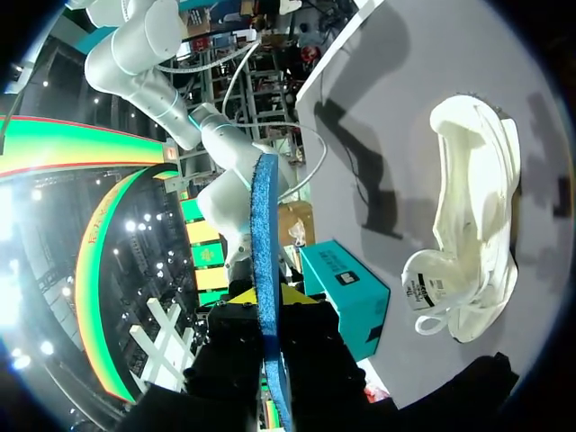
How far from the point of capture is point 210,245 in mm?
6611

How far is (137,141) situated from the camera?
399.1 centimetres

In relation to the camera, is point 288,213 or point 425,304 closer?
point 425,304

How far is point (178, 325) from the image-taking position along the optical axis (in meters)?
4.88

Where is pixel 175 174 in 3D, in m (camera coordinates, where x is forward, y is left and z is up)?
(5.621, 3.596, 1.391)

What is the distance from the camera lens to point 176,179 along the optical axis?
5878 mm

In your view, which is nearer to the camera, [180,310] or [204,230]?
[180,310]

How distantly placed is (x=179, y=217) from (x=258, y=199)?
7236 millimetres

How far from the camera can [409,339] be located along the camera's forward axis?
0.29 meters

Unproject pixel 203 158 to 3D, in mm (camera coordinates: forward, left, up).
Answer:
(2011, 899, 654)

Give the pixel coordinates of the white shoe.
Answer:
[472, 244]

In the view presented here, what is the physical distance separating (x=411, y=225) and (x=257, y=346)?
34.0cm

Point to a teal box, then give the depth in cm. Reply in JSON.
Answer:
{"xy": [346, 288], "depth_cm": 42.7}

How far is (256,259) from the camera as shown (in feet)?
0.21

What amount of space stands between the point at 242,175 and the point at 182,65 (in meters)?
2.54

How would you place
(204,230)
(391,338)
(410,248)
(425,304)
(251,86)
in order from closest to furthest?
(425,304), (410,248), (391,338), (251,86), (204,230)

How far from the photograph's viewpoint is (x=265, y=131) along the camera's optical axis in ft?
6.86

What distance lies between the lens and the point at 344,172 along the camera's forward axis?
1.745ft

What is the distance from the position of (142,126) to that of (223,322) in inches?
281.14
